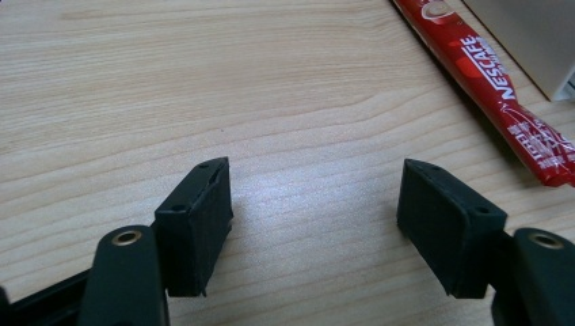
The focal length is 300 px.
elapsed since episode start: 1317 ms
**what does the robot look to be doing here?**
Probably getting ready to pick up the red Nescafe stick, though nothing is gripped yet.

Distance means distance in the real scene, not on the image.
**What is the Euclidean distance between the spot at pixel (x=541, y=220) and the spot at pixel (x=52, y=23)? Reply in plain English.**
Straight-line distance, the spot at pixel (x=541, y=220) to the spot at pixel (x=52, y=23): 25.1 cm.

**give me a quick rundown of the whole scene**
A black two-finger gripper is open over a light wood-grain tabletop, with nothing between its fingers. A red Nescafe stick packet lies at the upper right, next to the edge of a pale grey or white object that's mostly out of frame.

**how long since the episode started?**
1317 ms

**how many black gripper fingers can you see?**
Two

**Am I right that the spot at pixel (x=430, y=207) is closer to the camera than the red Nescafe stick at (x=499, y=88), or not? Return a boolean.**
True

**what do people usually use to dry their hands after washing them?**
A towel

